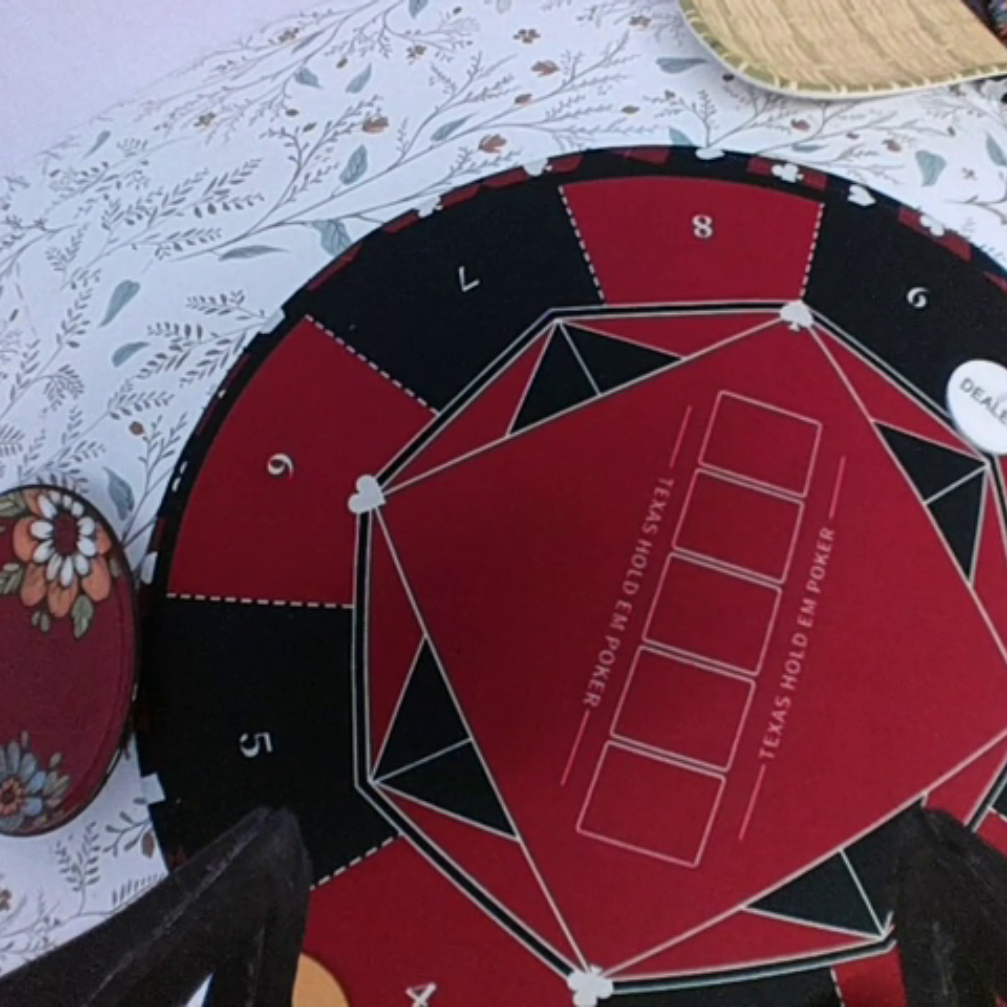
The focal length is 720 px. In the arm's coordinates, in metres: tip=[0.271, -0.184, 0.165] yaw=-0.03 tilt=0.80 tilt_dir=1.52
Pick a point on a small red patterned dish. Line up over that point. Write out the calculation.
Small red patterned dish: at (30, 577)
Spot straight below the gripper: (591, 793)
Error right in the picture ≈ -0.259 m
Error up in the picture ≈ 0.070 m
Picture right, in the arm's axes = (cos(yaw), sin(yaw)) = (cos(-0.03), sin(-0.03)) = (1.000, -0.030)
Picture up, in the arm's axes = (-sin(yaw), cos(yaw)) = (0.030, 1.000)
Move = error right × picture right + error up × picture up = -0.259 × (1.000, -0.030) + 0.070 × (0.030, 1.000) = (-0.257, 0.078) m
Goal = tip + move = (0.271, -0.184) + (-0.257, 0.078) = (0.014, -0.106) m
Distance to move = √((-0.257)² + 0.078²) = 0.269 m
Lined up before the move (within 0.02 m)? 0.269 ≥ 0.02, so no
